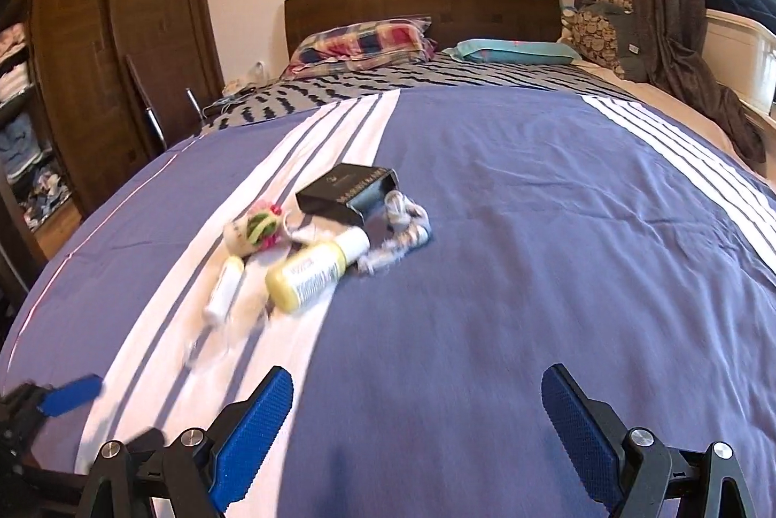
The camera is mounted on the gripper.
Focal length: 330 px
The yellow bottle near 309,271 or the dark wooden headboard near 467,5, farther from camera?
The dark wooden headboard.
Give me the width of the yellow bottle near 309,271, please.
About 30 mm.
